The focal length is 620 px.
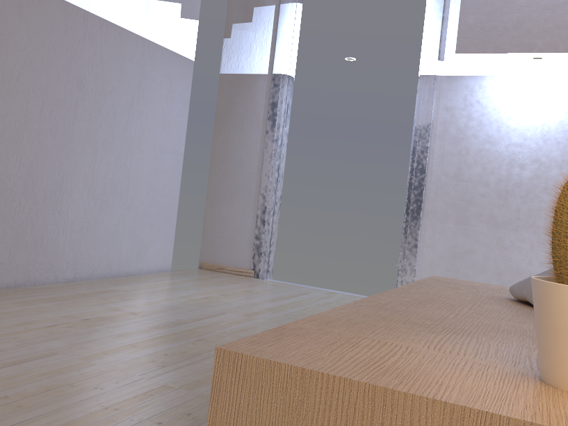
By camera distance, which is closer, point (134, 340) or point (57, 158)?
point (134, 340)

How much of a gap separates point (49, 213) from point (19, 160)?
309mm

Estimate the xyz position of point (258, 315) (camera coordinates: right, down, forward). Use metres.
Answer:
(-0.11, 0.45, 2.69)

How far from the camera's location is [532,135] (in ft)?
10.8

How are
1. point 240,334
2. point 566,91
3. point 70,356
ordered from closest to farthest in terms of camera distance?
point 70,356 < point 240,334 < point 566,91

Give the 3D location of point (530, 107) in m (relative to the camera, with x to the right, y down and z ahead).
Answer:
(1.30, -0.56, 3.31)

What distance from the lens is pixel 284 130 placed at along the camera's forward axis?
12.9 feet

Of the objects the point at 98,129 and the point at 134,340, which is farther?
the point at 98,129

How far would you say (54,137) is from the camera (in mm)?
2790

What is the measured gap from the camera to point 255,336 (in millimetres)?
885

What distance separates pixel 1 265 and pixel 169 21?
1.69m

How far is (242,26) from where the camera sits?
4.02 metres

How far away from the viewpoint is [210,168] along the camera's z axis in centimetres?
409

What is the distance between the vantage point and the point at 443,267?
3.47m

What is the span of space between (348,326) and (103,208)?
7.78 ft

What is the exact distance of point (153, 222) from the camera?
3.57 m

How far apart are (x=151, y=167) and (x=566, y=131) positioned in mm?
2235

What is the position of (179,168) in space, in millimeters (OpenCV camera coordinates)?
(-641, -273, 3752)

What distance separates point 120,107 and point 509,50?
2.02 metres

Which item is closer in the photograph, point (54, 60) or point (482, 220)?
point (54, 60)

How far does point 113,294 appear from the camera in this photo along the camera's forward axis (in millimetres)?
2794

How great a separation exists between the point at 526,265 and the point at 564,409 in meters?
2.77

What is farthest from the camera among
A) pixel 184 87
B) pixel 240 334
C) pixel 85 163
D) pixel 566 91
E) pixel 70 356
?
pixel 184 87
